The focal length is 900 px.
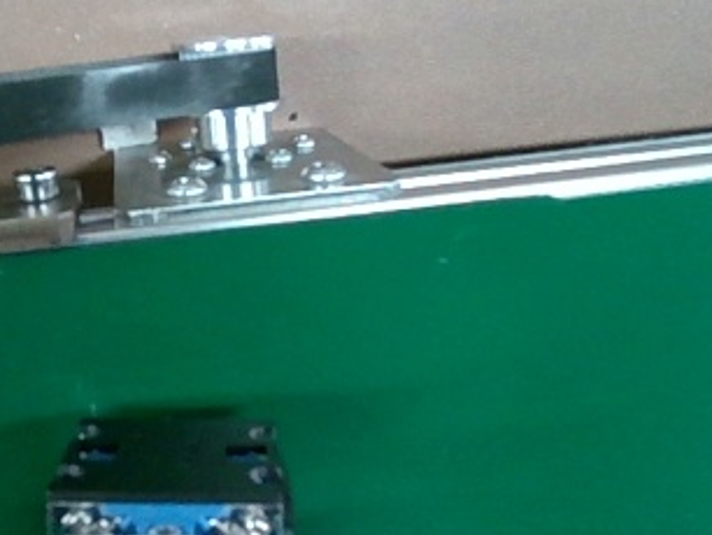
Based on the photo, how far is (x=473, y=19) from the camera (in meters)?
0.219

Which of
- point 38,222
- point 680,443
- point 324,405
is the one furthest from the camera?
point 680,443

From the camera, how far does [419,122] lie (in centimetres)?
22.3

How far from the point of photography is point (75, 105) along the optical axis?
0.507 feet

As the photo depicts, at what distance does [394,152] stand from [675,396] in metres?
0.085

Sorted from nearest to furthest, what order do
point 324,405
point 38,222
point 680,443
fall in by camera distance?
point 38,222
point 324,405
point 680,443

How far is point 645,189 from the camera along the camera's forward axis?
0.166 metres

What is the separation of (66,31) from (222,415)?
0.314 feet

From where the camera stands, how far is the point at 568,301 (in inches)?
6.63

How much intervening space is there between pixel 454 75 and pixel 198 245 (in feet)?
0.326

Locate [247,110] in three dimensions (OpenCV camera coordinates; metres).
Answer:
(-0.021, -0.030, 0.173)

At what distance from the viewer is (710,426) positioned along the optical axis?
7.30 inches

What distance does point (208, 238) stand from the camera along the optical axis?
0.147 m

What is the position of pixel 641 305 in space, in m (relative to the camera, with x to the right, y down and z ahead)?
(0.051, 0.007, 0.173)

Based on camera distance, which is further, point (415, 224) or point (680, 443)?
point (680, 443)

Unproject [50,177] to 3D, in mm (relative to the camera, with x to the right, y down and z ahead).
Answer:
(-52, -15, 147)

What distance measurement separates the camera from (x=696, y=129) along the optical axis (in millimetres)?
246

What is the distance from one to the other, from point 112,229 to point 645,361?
0.333 feet

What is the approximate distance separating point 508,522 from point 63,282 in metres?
0.097

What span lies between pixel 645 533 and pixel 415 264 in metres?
0.078

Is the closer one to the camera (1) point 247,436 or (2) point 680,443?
(1) point 247,436

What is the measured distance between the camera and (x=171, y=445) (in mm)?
141
